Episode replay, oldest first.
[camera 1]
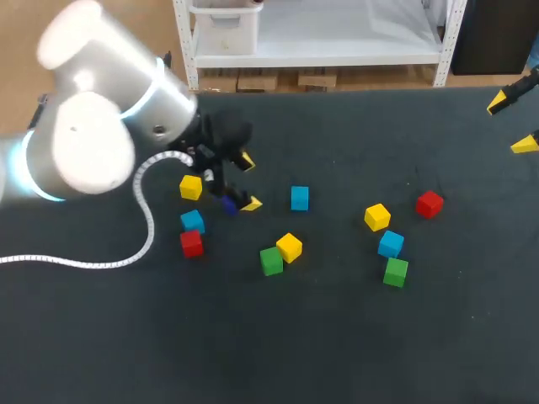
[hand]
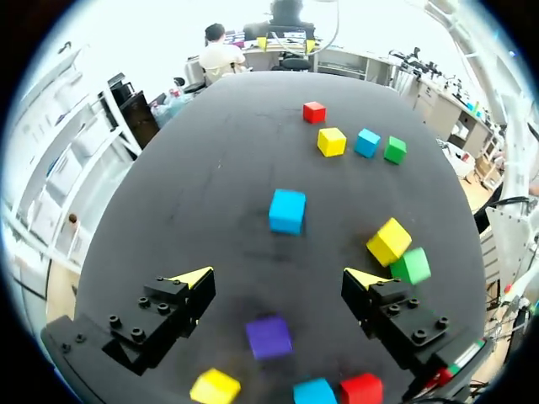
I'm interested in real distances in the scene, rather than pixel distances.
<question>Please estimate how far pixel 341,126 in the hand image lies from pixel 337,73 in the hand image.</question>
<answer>About 262.2 centimetres</answer>
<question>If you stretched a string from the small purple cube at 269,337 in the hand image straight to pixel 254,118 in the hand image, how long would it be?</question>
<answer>About 34.3 centimetres</answer>
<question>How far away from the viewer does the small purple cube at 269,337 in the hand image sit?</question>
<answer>About 10.4 centimetres</answer>
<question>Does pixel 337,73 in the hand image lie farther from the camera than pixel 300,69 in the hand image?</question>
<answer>Yes</answer>
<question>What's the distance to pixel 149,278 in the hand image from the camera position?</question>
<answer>About 15.3 centimetres</answer>
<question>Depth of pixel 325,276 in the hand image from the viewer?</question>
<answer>About 15.7 centimetres</answer>
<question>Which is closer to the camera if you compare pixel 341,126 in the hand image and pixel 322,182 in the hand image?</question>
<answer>Pixel 322,182 in the hand image</answer>
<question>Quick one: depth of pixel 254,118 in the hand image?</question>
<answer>About 31.6 centimetres</answer>
